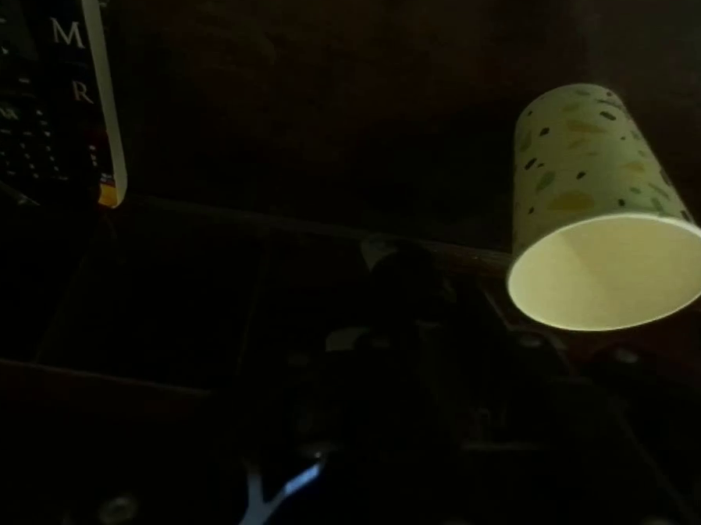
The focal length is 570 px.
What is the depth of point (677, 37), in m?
0.283
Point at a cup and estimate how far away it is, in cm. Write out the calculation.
Location: (616, 257)
Opposite edges: (517, 125), (647, 321)
Apparent size = √((647 - 517)² + (321 - 125)²) = 235 px
Real size ≈ 12.1 cm
Distance = focal length × real size / apparent size = 570 × 12.1 / 235 = 29.3 cm
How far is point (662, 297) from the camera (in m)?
0.274
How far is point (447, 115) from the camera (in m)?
0.332
